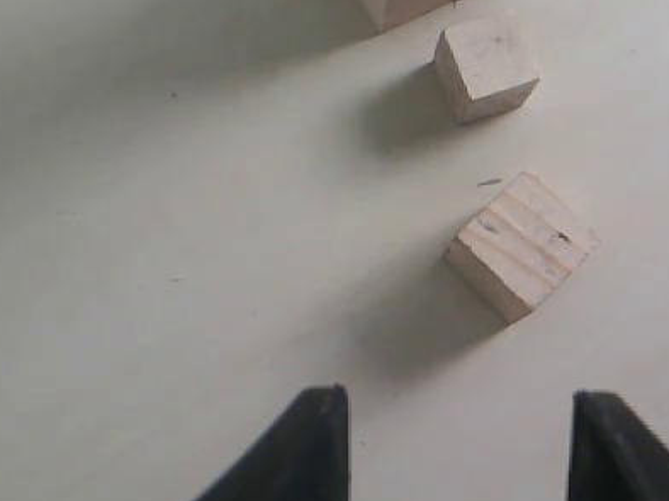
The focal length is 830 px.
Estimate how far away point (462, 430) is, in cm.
40.7
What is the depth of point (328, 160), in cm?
42.8
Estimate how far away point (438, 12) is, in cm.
45.7
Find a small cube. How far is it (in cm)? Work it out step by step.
Position in the image: (518, 250)
Endpoints: (477, 291), (564, 204)
Size in the image = √((564 - 477)² + (291 - 204)²) = 123 px
True size ≈ 6.1 cm
Depth = focal length × true size / size in the image = 830 × 6.1 / 123 = 41.2 cm
